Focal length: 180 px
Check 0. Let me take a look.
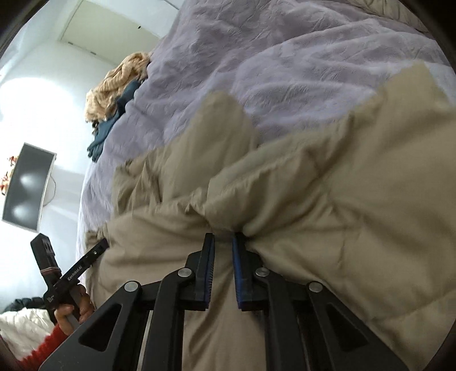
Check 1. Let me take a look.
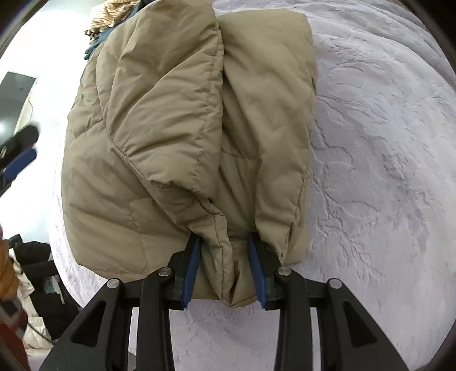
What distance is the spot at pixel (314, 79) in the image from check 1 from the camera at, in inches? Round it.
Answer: 3 in.
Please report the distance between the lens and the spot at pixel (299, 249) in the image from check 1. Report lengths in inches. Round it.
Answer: 4 in.
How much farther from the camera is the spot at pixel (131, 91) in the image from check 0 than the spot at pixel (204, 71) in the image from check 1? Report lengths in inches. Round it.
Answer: 18 in.
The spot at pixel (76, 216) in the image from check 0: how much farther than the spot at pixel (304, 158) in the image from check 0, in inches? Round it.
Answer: 43 in.
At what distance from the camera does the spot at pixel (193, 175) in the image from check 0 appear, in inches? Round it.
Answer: 6 in.
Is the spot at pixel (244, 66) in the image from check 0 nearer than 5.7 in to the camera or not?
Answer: No.
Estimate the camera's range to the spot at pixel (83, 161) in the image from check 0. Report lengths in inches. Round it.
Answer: 52 in.
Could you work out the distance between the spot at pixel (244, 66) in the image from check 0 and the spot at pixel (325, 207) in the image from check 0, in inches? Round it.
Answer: 11 in.
